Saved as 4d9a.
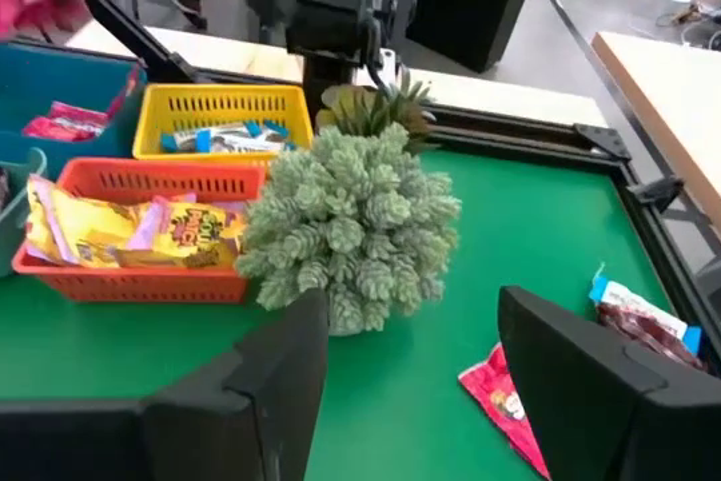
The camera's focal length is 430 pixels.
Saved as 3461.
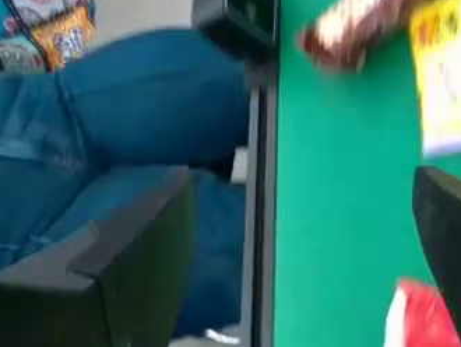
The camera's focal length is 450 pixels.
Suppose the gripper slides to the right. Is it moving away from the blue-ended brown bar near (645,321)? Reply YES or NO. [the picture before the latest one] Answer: NO.
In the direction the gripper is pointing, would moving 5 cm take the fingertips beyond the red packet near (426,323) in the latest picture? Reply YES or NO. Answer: YES.
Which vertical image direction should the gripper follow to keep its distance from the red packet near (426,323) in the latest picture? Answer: Up.
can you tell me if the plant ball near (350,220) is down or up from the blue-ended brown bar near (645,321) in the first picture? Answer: Up.
